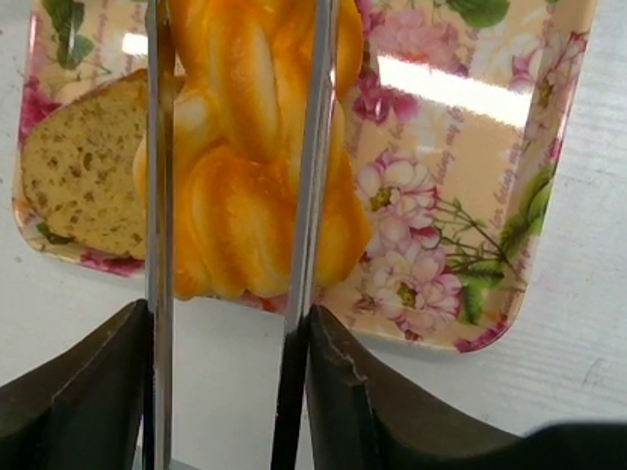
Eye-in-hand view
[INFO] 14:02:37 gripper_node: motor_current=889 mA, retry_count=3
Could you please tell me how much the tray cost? Sorry, the photo can't show its price.
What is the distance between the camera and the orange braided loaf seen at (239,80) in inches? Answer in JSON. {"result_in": 6.5}
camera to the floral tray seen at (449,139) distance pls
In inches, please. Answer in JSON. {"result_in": 8.9}
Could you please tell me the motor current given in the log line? The log line gives a motor current of 889 mA.
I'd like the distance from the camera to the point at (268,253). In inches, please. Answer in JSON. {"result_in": 6.8}
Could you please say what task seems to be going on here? Apparently picking up or placing bread on a tray.
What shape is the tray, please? Rectangular with rounded corners.
